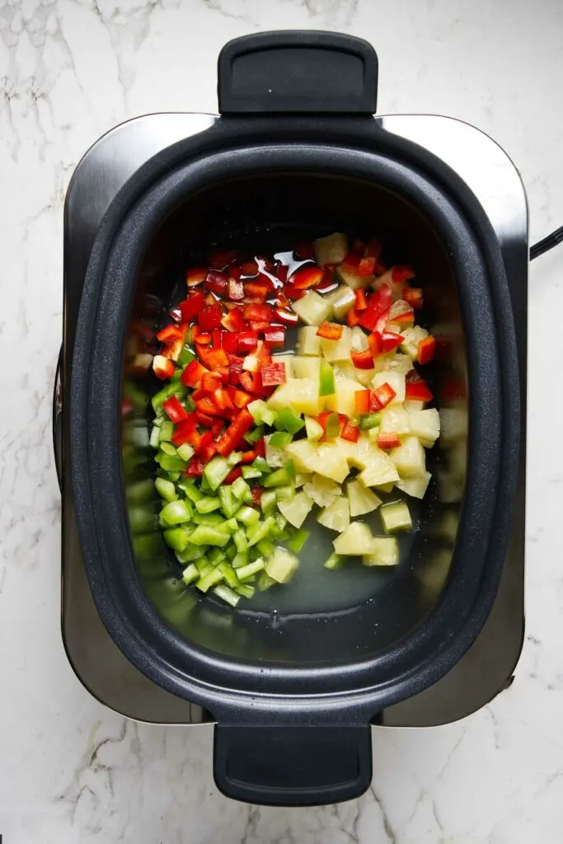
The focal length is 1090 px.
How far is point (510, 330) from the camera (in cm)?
55.1
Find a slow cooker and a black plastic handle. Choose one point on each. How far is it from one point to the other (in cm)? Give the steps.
Slow cooker: pixel (480, 386), depth: about 55.8 cm
Black plastic handle: pixel (297, 73), depth: about 55.0 cm
Gap in the image plane: about 18.3 cm
Depth gap = 55.8 - 55.0 = 0.8 cm
Total distance = sqrt(gap in the image plane^2 + depth gap^2) = sqrt(18.3^2 + 0.8^2) = 18.3 cm
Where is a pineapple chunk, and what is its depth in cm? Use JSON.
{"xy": [297, 396], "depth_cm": 62.8}
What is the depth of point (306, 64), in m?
0.55
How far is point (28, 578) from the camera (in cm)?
68.3
